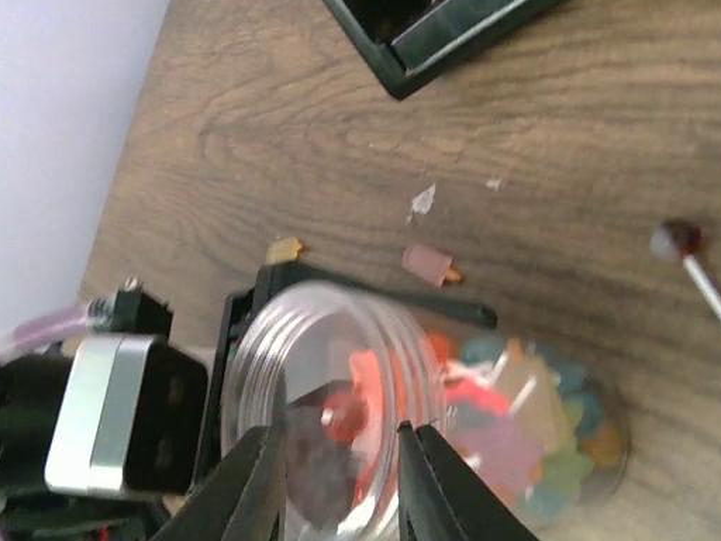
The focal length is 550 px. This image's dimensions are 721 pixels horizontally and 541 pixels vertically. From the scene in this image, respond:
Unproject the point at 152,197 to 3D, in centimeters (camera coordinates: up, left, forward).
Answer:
(7.4, 21.2, 54.7)

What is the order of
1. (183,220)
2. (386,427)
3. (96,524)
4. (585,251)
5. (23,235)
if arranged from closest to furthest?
(386,427)
(585,251)
(96,524)
(183,220)
(23,235)

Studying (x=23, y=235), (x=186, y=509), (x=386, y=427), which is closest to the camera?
(x=186, y=509)

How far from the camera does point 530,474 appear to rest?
0.159 m

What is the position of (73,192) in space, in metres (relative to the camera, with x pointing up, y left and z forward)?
(0.099, 0.364, 0.674)

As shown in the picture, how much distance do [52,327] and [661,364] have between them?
0.663 ft

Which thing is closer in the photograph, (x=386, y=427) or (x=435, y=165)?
(x=386, y=427)

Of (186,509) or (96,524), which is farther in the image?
(96,524)

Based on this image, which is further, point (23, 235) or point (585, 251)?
point (23, 235)

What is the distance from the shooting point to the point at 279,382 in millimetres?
148

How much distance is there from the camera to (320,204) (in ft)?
1.130

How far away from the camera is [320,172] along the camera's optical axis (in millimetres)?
351

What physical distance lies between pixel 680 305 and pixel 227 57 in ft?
1.409

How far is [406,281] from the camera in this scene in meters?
0.281

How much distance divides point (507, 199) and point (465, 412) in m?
0.118

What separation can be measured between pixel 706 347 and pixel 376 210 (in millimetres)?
172

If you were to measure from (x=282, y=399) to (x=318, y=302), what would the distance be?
29 mm

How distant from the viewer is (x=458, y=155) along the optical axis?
274mm

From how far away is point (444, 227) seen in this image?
0.270 metres

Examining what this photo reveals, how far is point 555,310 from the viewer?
0.727 ft

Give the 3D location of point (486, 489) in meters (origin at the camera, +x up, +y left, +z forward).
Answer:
(-0.028, -0.016, 0.071)

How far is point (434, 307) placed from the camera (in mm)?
189

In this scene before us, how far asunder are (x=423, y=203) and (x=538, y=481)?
0.511 feet
